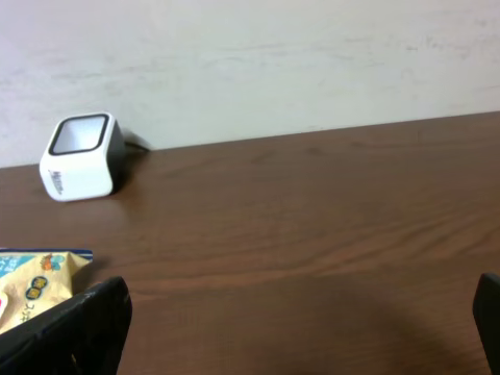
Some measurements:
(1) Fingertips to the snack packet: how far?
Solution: 30.2 cm
